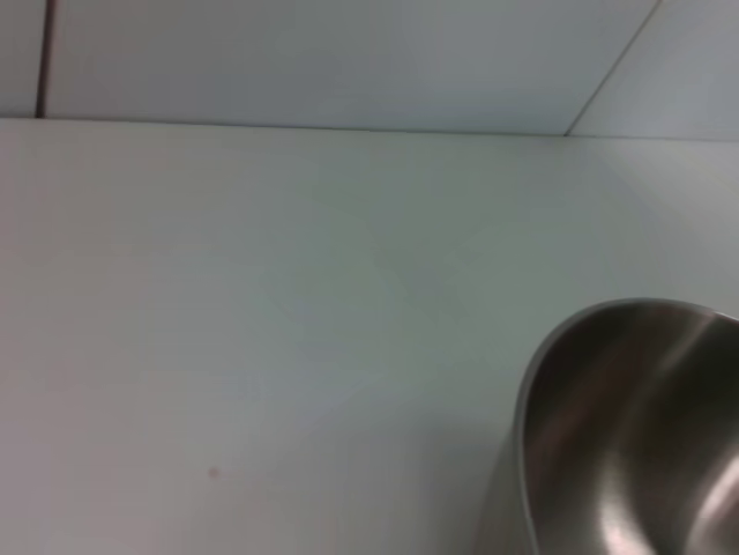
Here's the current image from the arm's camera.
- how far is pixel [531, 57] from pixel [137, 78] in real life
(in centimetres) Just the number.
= 26.2
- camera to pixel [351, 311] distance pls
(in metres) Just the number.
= 0.341
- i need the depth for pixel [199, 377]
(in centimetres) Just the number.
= 28.4
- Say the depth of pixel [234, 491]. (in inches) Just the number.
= 10.1
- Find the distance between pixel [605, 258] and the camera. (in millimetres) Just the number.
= 462
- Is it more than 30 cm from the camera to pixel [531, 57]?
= Yep
